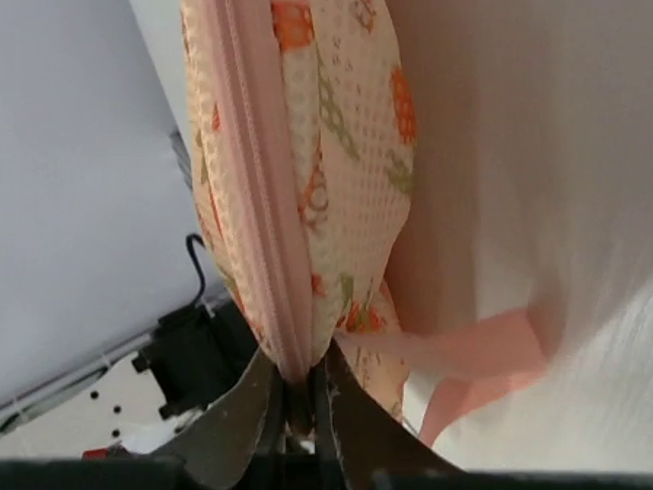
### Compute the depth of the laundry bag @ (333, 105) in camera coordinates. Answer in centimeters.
12.5 cm

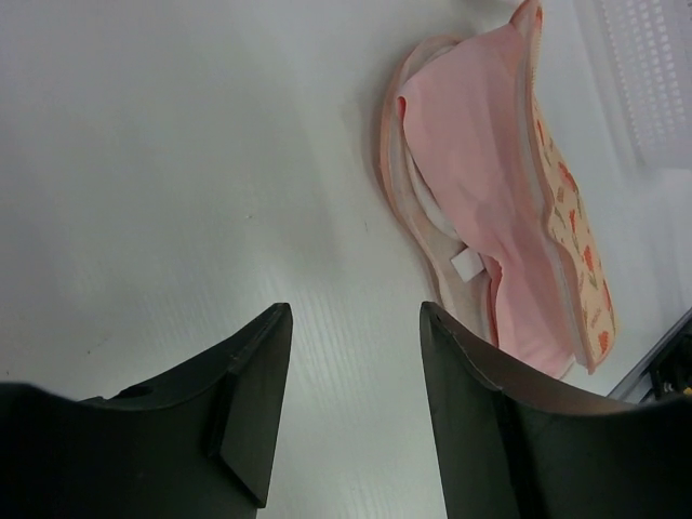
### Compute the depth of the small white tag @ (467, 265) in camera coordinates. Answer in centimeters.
33.8 cm

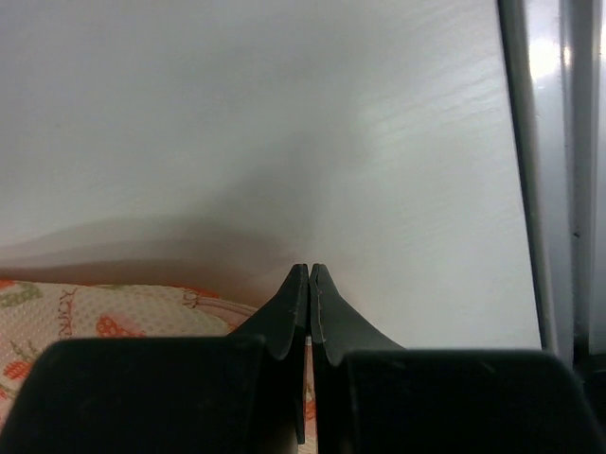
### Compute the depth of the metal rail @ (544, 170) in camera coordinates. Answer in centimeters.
13.6 cm

